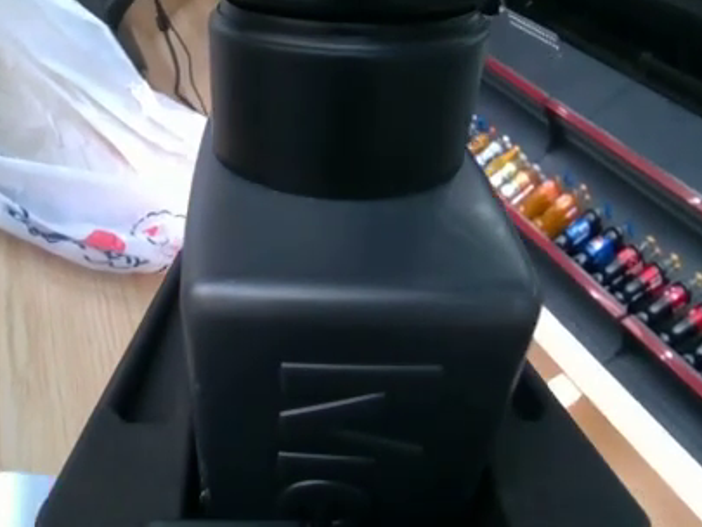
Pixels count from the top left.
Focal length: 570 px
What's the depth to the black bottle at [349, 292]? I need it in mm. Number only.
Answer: 59
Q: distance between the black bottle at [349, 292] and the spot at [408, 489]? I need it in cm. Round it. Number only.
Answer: 3
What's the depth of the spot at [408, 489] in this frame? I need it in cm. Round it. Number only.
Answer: 7
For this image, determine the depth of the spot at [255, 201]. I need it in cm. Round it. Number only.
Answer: 7
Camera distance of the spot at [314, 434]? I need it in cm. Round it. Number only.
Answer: 7
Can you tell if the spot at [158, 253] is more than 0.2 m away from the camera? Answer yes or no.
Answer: Yes.
